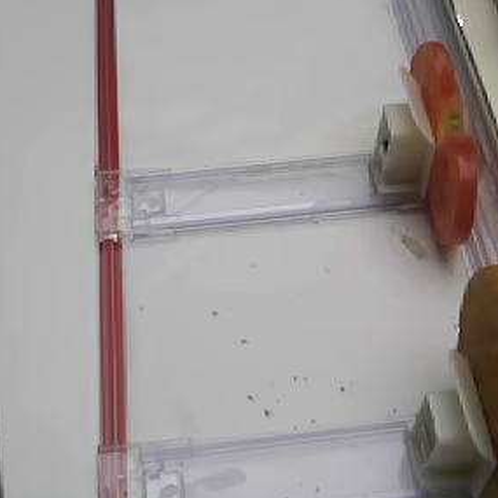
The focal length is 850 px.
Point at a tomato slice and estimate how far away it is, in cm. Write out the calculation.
Pixel: (453, 179)
Edge pixels: (447, 247), (457, 135)
Size in pixels = √((457 − 447)² + (247 − 135)²) = 112 px
True size ≈ 4.7 cm
Depth = focal length × true size / size in pixels = 850 × 4.7 / 112 = 35.7 cm
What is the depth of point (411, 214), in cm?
40.0
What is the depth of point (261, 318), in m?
0.37
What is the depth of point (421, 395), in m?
0.35
